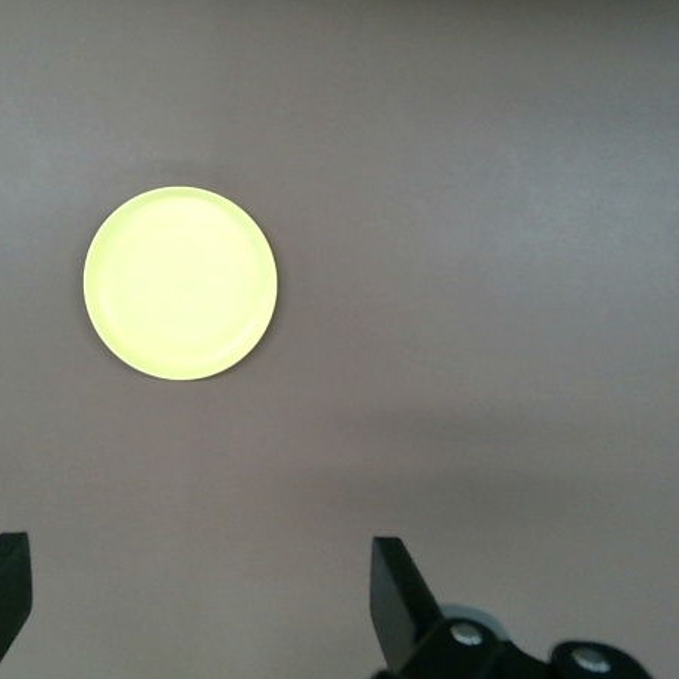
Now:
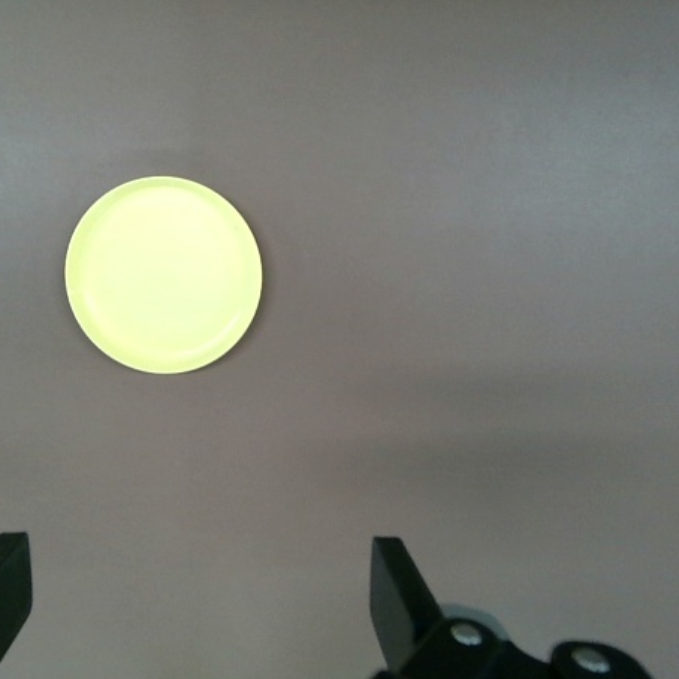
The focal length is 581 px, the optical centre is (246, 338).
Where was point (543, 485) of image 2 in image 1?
[533, 509]
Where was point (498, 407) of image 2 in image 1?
[494, 431]
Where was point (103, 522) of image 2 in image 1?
[101, 526]
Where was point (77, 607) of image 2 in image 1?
[67, 612]
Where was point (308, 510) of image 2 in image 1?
[306, 523]
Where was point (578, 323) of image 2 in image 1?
[573, 355]
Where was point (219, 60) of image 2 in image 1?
[248, 80]
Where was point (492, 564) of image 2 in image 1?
[481, 585]
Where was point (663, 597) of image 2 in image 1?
[641, 625]
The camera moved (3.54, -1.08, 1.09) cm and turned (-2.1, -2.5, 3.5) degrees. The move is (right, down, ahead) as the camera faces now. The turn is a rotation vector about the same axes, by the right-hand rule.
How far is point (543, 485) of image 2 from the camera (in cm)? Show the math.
In image 1: (533, 509)
Lens distortion: small
Without the rotation = (533, 509) rotated by (2.1, 2.5, -3.5) degrees = (572, 471)
Shift in x = 572 - 543 = 29 px
Pixels from centre = 572 - 246 = 326 px
Depth = (focal length × move right - pixels from centre × move ahead) / shift = (581 × 3.54 - 326 × 1.09) / 29 = (2056.74 - 355.34) / 29 = 1701.4 / 29 = 58.7 cm
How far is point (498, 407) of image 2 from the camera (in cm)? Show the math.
In image 1: (494, 431)
Lens distortion: small
Without the rotation = (494, 431) rotated by (2.1, 2.5, -3.5) degrees = (528, 395)
Shift in x = 528 - 498 = 30 px
Pixels from centre = 528 - 246 = 282 px
Depth = (focal length × move right - pixels from centre × move ahead) / shift = (581 × 3.54 - 282 × 1.09) / 30 = (2056.74 - 307.38) / 30 = 1749.36 / 30 = 58.3 cm
